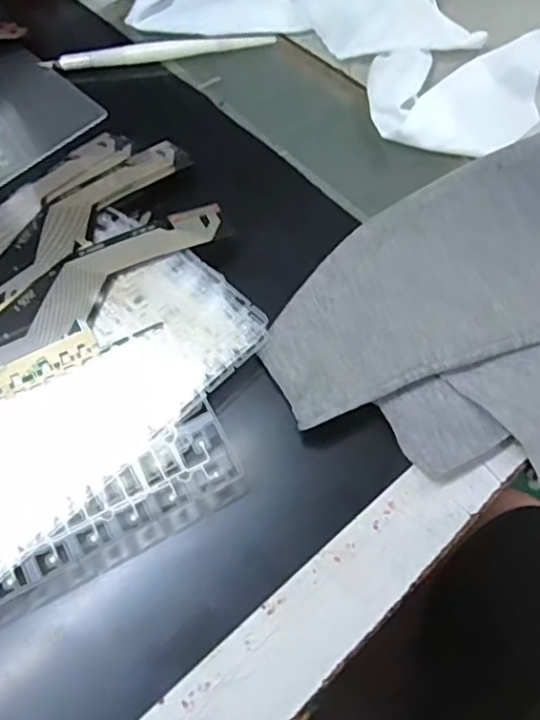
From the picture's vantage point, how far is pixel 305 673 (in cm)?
22.8

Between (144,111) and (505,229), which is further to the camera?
(144,111)

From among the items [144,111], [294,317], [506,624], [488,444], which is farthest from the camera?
[506,624]

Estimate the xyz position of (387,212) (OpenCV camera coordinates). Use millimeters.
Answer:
(57, -72, 302)

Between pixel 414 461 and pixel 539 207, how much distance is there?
0.460ft

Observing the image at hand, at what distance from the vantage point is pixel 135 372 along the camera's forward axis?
0.864 feet

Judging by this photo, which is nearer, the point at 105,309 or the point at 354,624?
the point at 354,624

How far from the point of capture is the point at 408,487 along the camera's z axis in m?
0.259

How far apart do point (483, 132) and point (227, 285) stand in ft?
0.588

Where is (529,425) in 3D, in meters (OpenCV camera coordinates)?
(0.109, 0.028, 0.260)

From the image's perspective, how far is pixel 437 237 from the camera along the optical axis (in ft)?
0.985

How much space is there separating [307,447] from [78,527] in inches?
3.91

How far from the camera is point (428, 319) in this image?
28.4 centimetres

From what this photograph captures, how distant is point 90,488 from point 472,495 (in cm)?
15.5

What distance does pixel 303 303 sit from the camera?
28.8 cm

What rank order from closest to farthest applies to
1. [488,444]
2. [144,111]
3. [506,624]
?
[488,444]
[144,111]
[506,624]

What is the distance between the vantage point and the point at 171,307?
27.6 centimetres

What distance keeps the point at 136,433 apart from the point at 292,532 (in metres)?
0.076

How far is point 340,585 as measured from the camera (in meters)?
0.242

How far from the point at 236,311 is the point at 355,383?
0.062m

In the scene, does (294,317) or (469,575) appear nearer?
(294,317)

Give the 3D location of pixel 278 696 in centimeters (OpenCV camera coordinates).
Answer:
(0.3, 12.3, 22.5)

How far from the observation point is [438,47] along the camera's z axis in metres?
0.371
